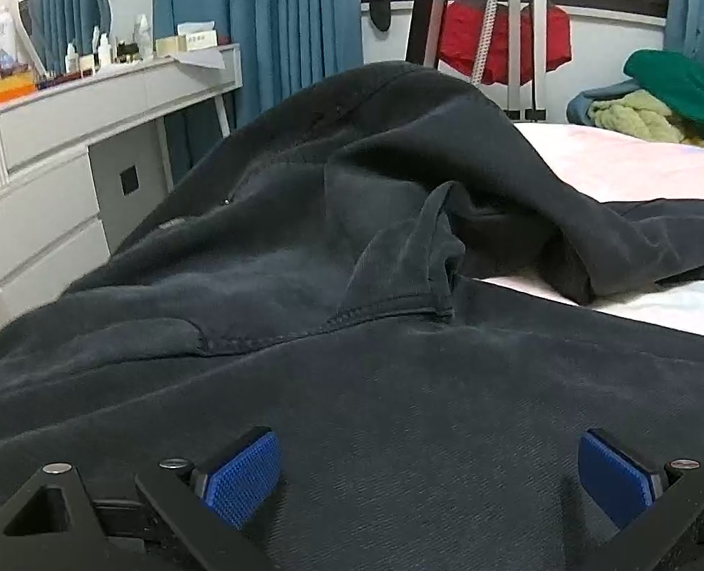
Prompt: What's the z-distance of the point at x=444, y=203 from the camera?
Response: 33.7 centimeters.

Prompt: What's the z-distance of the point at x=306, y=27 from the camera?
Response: 186.4 centimeters.

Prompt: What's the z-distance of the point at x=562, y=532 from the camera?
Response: 15.2 centimeters.

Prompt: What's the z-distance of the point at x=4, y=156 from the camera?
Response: 97.8 centimeters.

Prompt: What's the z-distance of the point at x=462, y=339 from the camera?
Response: 24.4 centimeters.

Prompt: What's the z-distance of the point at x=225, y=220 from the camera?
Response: 38.4 centimeters.

